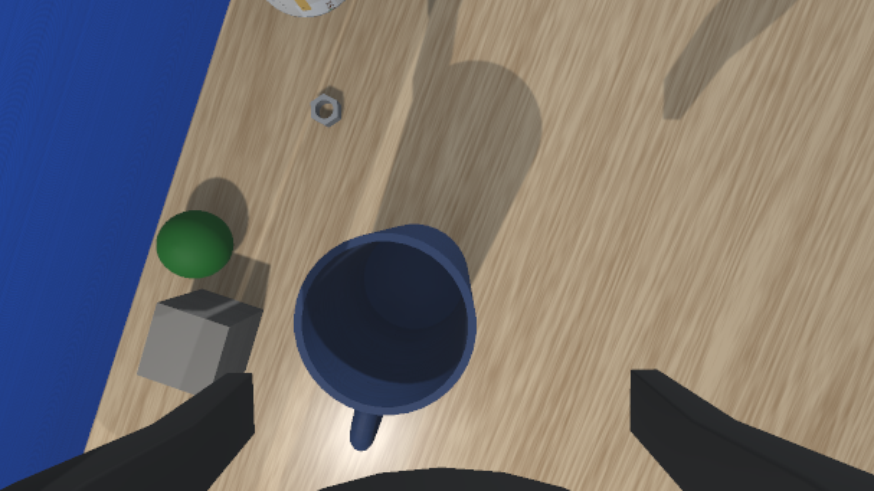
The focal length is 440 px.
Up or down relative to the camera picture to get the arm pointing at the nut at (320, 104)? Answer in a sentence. Judging by the wrist camera, the tool tip reaches alignment with the nut at (320, 104) by moving up.
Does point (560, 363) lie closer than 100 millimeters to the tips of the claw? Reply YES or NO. NO
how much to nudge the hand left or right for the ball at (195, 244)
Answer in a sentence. Compared with the fingertips, the ball at (195, 244) sits off to the side by 133 millimeters to the left.
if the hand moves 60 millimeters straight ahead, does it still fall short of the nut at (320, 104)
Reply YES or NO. YES
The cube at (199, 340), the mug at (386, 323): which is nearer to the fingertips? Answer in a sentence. Comparing distances from the fingertips to the cube at (199, 340) and to the mug at (386, 323), the shorter one belongs to the mug.
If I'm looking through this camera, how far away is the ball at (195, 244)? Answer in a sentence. In camera coordinates, the ball at (195, 244) has a depth of 238 millimeters.
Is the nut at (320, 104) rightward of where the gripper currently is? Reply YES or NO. NO
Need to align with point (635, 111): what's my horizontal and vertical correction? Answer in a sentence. To face point (635, 111) head-on, the hand should translate 115 millimeters to the right and 112 millimeters up.
